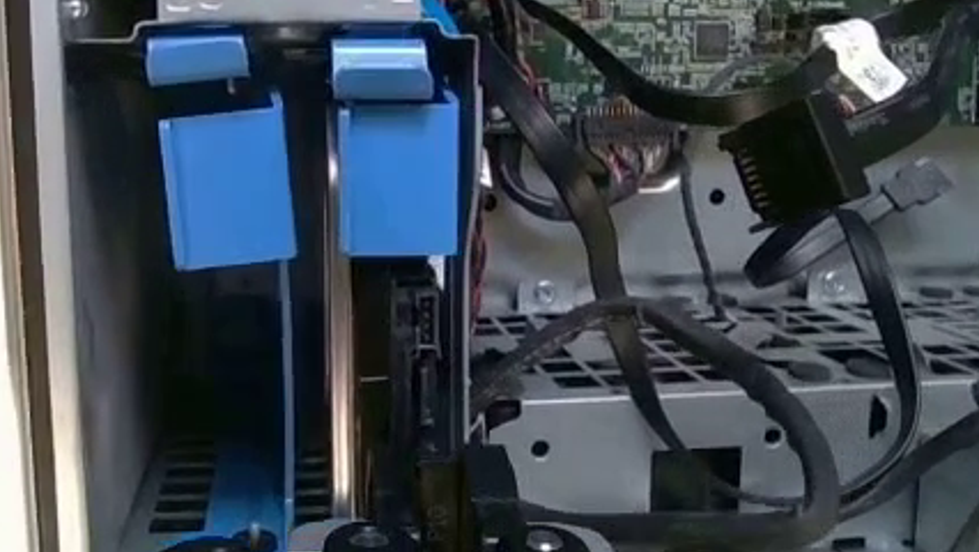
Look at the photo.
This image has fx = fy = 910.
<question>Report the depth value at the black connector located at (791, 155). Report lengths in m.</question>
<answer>0.115 m</answer>
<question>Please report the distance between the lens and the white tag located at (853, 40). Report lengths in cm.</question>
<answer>19.5 cm</answer>
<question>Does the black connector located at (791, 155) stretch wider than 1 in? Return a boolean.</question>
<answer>false</answer>
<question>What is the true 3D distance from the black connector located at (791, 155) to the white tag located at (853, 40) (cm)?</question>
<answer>9.9 cm</answer>
